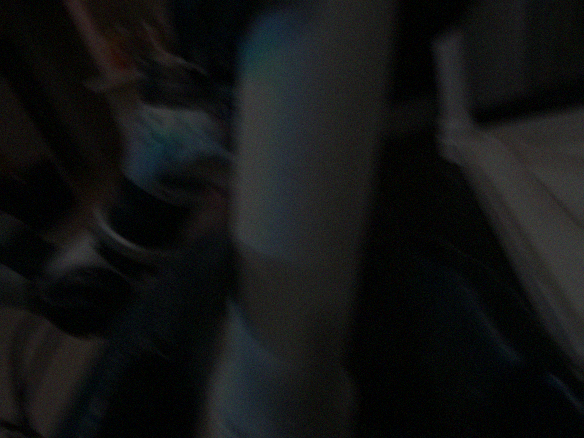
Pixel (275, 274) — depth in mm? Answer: 95
